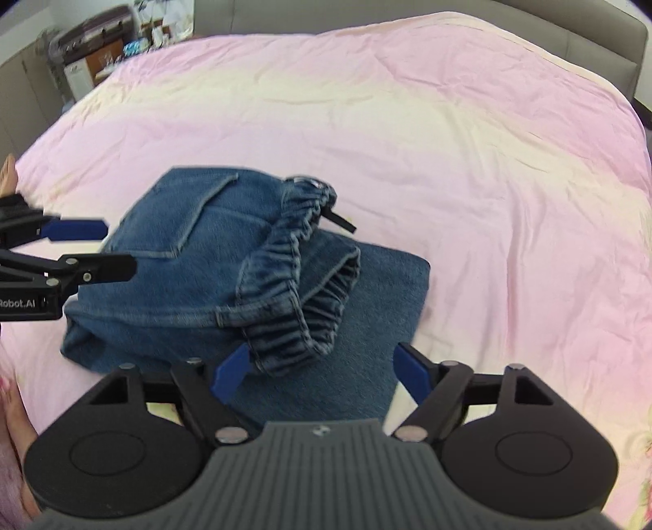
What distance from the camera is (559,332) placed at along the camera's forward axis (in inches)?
10.07

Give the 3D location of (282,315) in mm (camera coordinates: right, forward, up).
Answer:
(-28, 198, -27)

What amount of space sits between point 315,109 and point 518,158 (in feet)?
1.212

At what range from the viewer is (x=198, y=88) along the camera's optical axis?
1.910ft

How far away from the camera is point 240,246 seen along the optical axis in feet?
0.770

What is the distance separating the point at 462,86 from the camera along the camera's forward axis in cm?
52.6

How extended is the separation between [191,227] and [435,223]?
0.876 ft

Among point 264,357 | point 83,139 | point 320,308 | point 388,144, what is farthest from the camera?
point 83,139

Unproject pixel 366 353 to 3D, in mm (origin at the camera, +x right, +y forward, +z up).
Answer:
(37, 253, -68)

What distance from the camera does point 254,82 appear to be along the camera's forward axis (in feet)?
1.871

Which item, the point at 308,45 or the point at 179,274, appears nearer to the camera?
the point at 179,274

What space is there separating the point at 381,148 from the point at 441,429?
0.427m

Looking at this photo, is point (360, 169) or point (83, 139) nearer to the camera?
point (360, 169)

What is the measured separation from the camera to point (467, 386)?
0.079 meters

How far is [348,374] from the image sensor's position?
0.795 feet

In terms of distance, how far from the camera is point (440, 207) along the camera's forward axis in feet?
1.165

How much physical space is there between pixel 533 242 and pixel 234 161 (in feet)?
1.409

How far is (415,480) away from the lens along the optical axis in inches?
1.65

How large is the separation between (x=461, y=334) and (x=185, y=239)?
268 millimetres

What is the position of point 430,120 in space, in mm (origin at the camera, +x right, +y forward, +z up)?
(190, 463, 273)

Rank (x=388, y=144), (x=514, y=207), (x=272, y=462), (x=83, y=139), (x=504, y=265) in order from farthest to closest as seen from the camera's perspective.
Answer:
(x=83, y=139) > (x=388, y=144) > (x=514, y=207) > (x=504, y=265) > (x=272, y=462)

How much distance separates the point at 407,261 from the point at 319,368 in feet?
0.458

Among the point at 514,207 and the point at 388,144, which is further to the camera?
the point at 388,144
